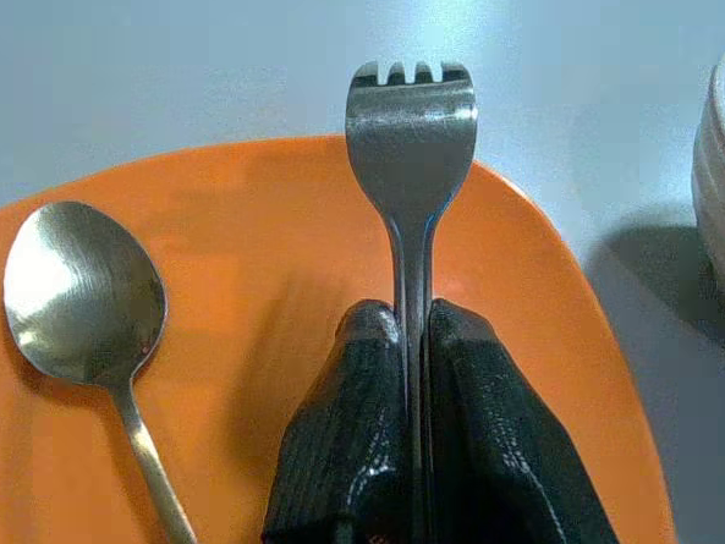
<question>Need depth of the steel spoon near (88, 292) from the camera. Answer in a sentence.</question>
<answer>The depth is 141 mm.</answer>
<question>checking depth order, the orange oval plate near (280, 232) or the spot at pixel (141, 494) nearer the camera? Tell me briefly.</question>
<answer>The spot at pixel (141, 494).</answer>
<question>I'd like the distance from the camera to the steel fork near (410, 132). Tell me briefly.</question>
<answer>109 mm or so.</answer>
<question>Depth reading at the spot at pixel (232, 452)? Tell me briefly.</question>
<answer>Estimated at 129 mm.</answer>
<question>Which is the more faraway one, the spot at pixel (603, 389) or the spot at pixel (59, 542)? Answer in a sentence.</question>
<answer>The spot at pixel (603, 389) is the farther one.</answer>
